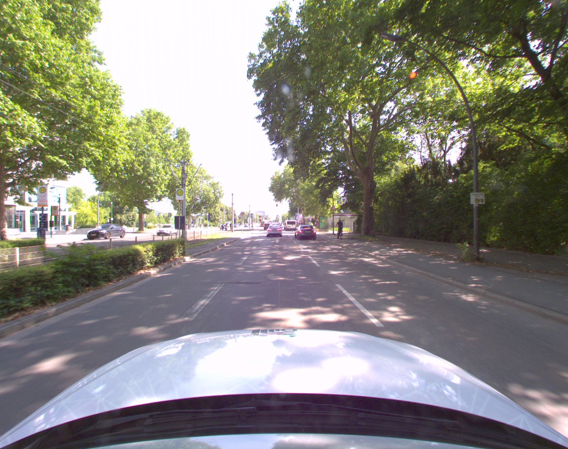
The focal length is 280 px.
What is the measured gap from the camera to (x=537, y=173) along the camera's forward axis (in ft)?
37.6

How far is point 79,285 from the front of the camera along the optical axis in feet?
20.2

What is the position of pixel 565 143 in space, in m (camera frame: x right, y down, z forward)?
(9.58, -2.73, 10.09)

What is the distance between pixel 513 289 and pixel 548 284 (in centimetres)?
102

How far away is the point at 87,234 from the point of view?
36.6m

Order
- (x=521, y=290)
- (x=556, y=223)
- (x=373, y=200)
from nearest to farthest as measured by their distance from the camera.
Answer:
(x=521, y=290) < (x=556, y=223) < (x=373, y=200)

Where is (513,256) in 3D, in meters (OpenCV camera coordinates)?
(9.15, 1.26, 11.77)

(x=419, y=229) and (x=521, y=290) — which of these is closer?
(x=521, y=290)

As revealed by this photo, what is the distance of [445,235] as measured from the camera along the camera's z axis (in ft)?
60.0

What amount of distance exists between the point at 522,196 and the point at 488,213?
110 inches

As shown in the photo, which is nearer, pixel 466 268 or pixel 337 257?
pixel 466 268

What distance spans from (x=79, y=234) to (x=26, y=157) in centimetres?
1329

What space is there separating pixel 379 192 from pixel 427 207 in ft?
32.3

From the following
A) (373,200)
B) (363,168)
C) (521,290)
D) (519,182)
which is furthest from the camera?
(363,168)

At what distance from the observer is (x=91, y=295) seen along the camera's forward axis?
19.6 ft

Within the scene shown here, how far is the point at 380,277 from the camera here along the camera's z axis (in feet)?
27.1

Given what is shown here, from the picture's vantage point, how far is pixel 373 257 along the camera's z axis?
13.5 metres

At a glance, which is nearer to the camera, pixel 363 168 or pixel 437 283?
pixel 437 283

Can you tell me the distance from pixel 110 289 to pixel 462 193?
1691cm

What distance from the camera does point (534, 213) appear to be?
38.7ft

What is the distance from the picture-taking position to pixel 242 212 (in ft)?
127

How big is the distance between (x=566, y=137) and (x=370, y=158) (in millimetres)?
13280

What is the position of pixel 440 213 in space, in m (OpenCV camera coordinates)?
(9.73, -0.71, 18.11)
